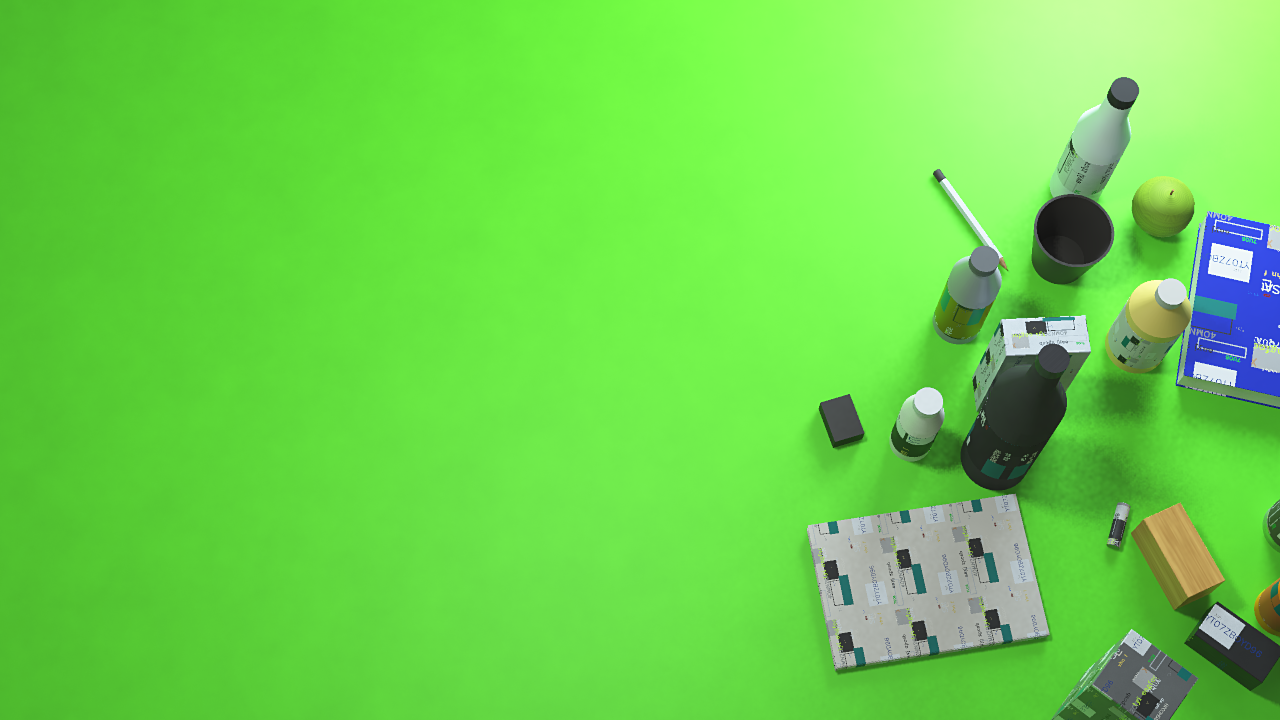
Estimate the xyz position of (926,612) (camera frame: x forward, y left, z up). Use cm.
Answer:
(205.8, -30.3, -26.7)

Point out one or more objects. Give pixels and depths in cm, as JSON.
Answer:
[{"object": "block", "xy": [841, 420], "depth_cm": 212.5}]

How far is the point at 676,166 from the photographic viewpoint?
2257 mm

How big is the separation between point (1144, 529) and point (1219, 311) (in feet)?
0.913

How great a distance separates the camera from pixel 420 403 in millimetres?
2146

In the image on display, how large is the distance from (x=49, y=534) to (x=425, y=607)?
41.3 centimetres

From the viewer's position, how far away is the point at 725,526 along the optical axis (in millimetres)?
2101

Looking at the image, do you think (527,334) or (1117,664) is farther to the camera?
(527,334)

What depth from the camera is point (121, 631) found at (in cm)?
204.8

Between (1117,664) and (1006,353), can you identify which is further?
(1006,353)

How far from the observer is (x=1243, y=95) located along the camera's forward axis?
7.561 ft

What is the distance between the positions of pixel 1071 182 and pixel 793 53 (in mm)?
366

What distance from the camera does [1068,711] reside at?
6.419ft

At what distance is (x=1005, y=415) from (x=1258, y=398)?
15.01 inches

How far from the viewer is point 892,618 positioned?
6.742 feet

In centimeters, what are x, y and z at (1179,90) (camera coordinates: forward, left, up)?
(230.5, -64.0, 32.0)

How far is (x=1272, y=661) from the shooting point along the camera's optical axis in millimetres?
2016
